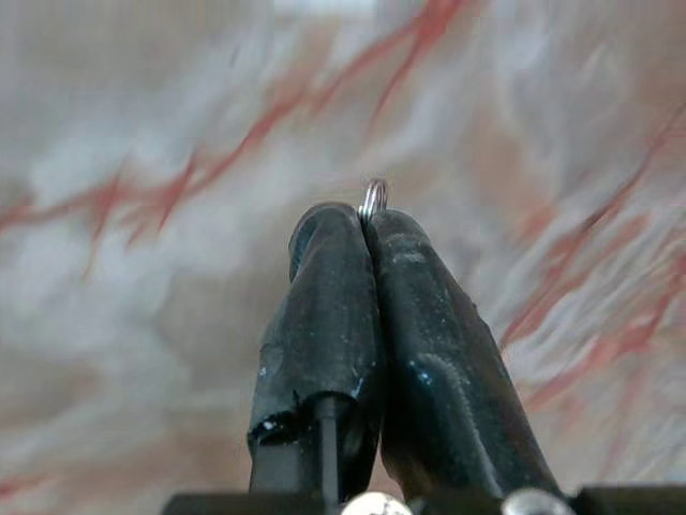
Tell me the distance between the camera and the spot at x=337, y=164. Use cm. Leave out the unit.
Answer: 16.5
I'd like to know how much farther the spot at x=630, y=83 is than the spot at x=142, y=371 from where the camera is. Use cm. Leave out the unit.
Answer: 3.0
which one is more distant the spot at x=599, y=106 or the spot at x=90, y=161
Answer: spot at x=599, y=106
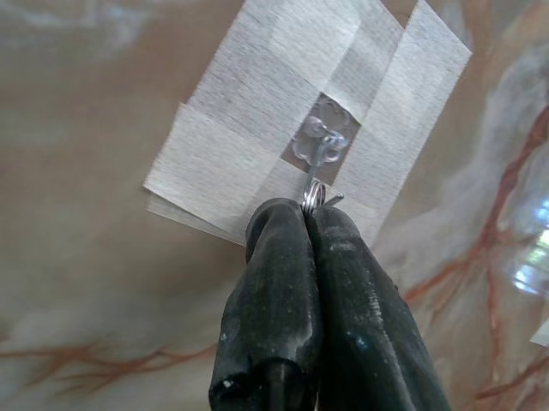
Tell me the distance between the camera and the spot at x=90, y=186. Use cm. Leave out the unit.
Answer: 9.7
